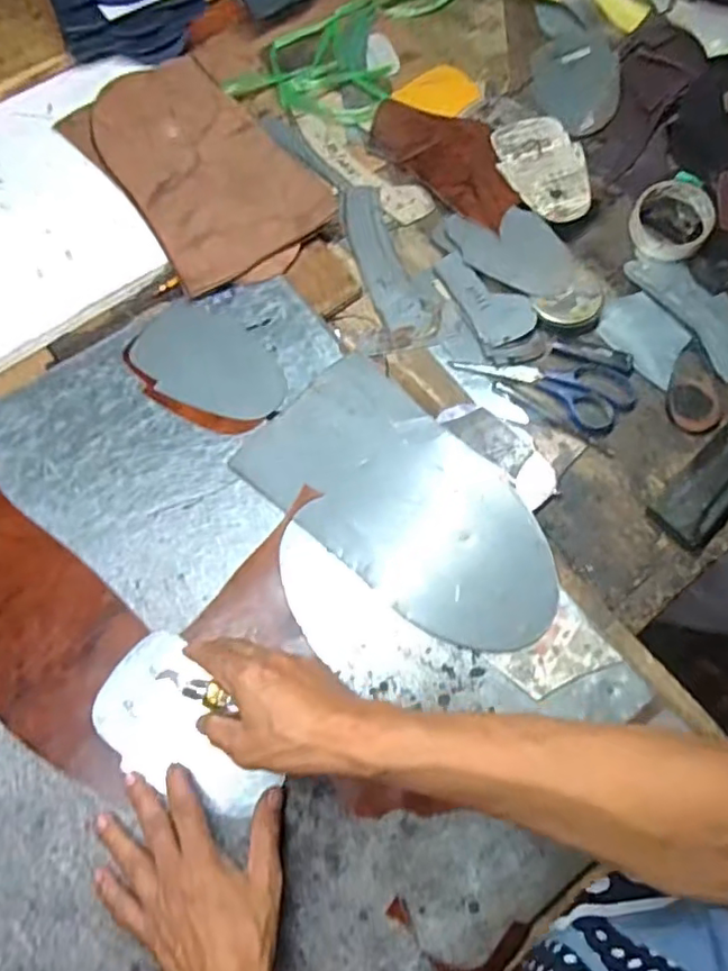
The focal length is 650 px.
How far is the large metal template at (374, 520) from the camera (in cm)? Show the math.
Edge pixels: (290, 403), (549, 627)
True span across the view ~ 30.7 cm
Apparent span = sqrt((549 - 290)**2 + (627 - 403)**2) = 342 px
Distance from the camera = focal length * true span / apparent span = 650 * 30.7 / 342 = 58.3 cm
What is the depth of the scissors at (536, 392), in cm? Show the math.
Edge pixels: (453, 369), (623, 374)
True span across the view ~ 16.9 cm
Apparent span = sqrt((623 - 453)**2 + (374 - 369)**2) = 170 px
Distance from the camera = focal length * true span / apparent span = 650 * 16.9 / 170 = 64.6 cm
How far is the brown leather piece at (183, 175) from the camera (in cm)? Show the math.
Edge pixels: (125, 74), (270, 258)
True span across the view ~ 26.3 cm
Apparent span = sqrt((270 - 125)**2 + (258 - 74)**2) = 234 px
Distance from the camera = focal length * true span / apparent span = 650 * 26.3 / 234 = 73.1 cm
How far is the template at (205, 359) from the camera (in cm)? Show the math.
Edge pixels: (147, 323), (270, 417)
True span across the view ~ 15.6 cm
Apparent span = sqrt((270 - 147)**2 + (417 - 323)**2) = 155 px
Distance from the camera = focal length * true span / apparent span = 650 * 15.6 / 155 = 65.4 cm
